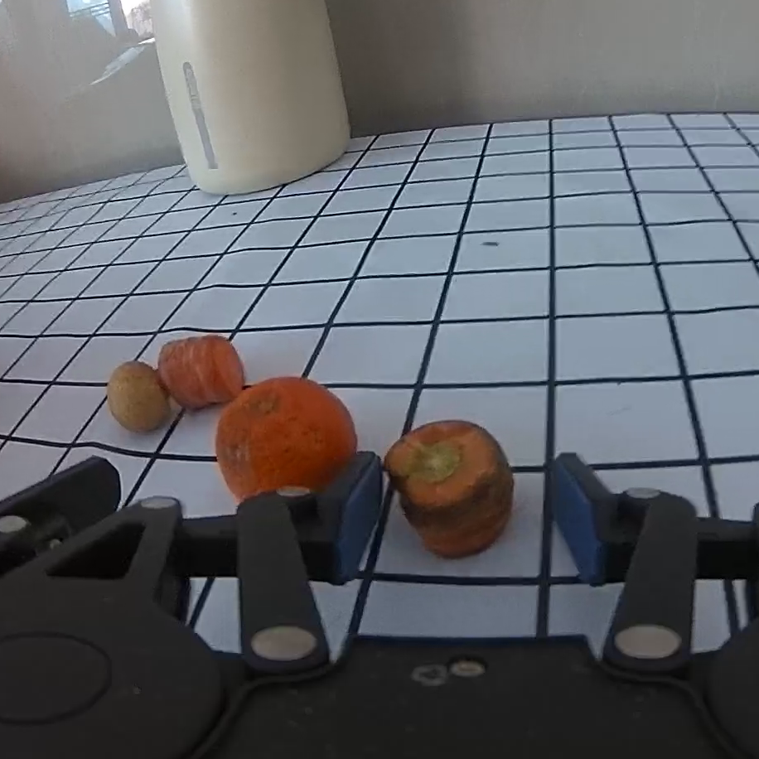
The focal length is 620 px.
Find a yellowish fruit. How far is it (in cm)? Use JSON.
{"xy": [135, 395], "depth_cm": 20.7}
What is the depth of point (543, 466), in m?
0.185
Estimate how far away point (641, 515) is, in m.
0.095
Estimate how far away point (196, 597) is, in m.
0.143
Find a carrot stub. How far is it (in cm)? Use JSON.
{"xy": [448, 470], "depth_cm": 13.8}
